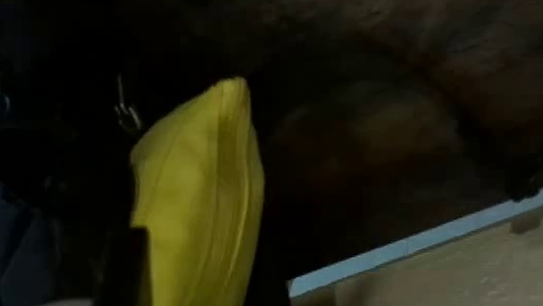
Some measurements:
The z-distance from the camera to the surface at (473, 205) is thirty-six centimetres.
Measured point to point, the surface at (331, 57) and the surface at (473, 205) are ten centimetres apart.
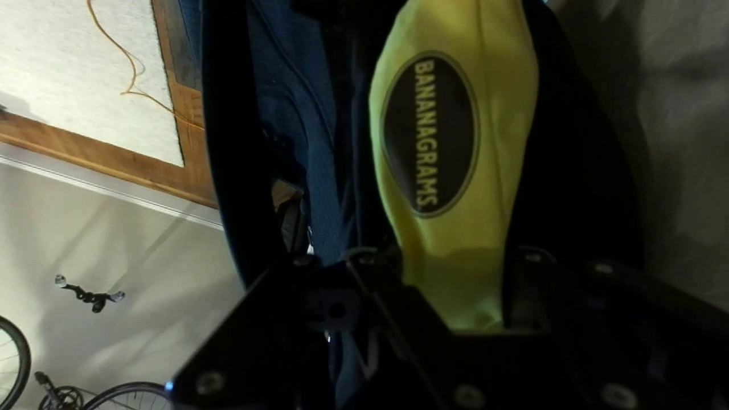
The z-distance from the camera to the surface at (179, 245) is three hundred five centimetres.
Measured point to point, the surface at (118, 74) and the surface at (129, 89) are eleven centimetres apart.
